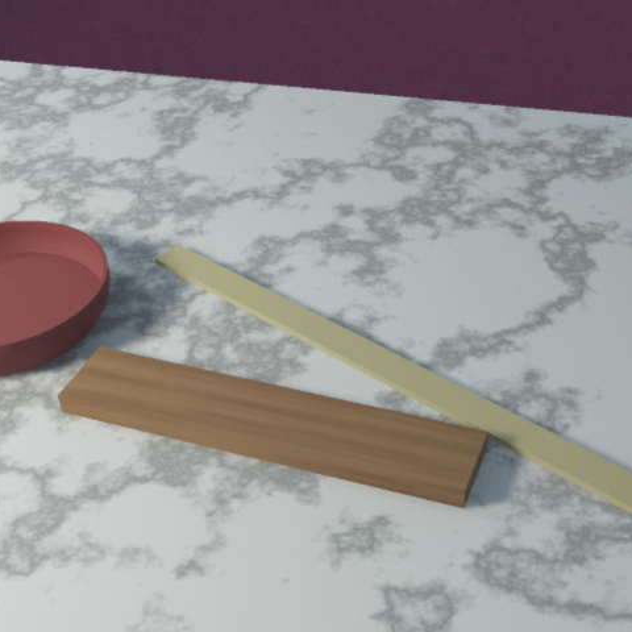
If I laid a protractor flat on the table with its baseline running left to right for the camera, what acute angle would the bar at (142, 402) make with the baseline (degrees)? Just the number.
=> 22
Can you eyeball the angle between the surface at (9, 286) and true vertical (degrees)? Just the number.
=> 90
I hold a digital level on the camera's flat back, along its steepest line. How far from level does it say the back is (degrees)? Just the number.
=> 53
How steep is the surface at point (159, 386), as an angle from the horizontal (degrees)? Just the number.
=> 0
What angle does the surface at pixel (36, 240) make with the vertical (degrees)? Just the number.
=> 12
